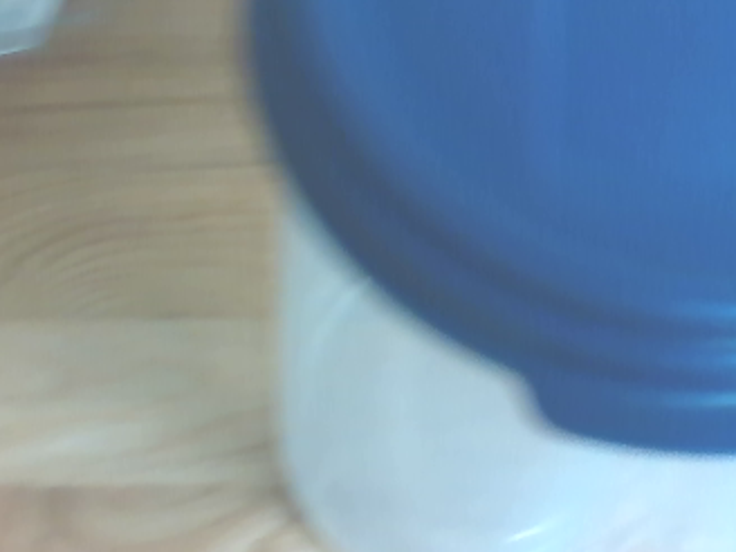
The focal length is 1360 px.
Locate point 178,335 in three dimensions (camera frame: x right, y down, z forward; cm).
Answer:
(-5.9, 1.9, 42.4)

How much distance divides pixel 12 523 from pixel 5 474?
0.051ft

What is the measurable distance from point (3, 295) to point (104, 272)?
3.3 centimetres

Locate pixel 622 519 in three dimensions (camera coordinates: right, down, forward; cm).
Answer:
(7.4, 7.1, 40.5)

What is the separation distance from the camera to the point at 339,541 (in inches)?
15.77

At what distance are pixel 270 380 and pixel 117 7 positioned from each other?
14.7 cm

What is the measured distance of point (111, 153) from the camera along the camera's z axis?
0.45m

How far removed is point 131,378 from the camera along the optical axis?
1.369ft

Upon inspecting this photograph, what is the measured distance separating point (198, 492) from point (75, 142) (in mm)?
128

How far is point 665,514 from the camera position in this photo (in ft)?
1.34

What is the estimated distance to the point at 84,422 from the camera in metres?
0.41

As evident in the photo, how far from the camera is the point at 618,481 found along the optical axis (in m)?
0.40

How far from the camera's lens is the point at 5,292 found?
42.5 centimetres

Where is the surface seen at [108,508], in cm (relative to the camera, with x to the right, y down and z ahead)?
(-7.7, 7.0, 40.0)

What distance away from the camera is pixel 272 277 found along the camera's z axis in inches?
17.07

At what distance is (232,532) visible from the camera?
0.40 meters
